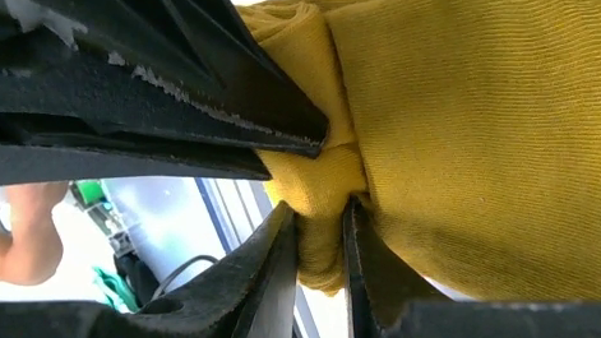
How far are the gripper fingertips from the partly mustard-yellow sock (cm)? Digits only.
7.5
